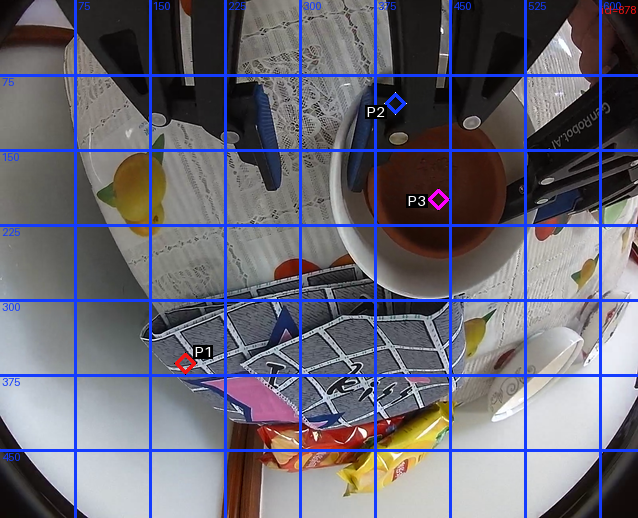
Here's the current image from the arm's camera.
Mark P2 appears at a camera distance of 0.06 metres.
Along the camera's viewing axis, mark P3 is 0.12 metres out.
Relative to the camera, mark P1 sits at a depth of 0.17 metres.
